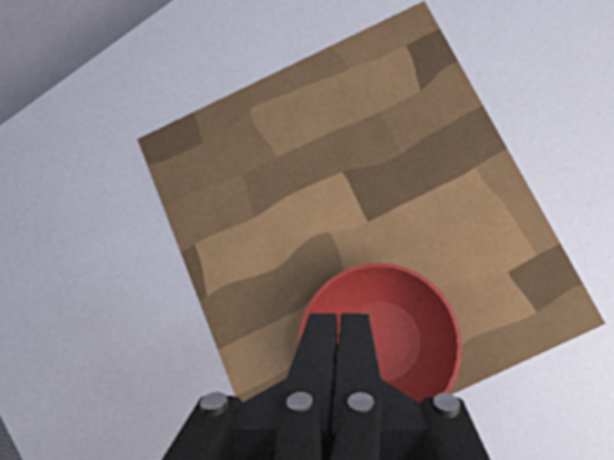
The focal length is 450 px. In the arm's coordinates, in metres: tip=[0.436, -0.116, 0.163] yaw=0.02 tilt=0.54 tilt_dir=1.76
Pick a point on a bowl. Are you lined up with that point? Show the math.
Bowl: pixel (399, 325)
Where the gripper would land: (382, 326)
Offset right in the image: about 0.014 m
Offset up in the image: about 0.002 m
Image right, in the arm's axes = (cos(yaw), sin(yaw)) = (cos(0.02), sin(0.02)) = (1.000, 0.020)
Image up, in the arm's axes = (-sin(yaw), cos(yaw)) = (-0.020, 1.000)
Move = offset right * image right + offset up * image up = 0.014 * (1.000, 0.020) + 0.002 * (-0.020, 1.000) = (0.014, 0.002) m
New position = tip + move = (0.436, -0.116) + (0.014, 0.002) = (0.450, -0.114) m
Length of the move = sqrt(0.014^2 + 0.002^2) = 0.014 m
Lined up (within 0.02 m)? 0.014 < 0.02, so yes
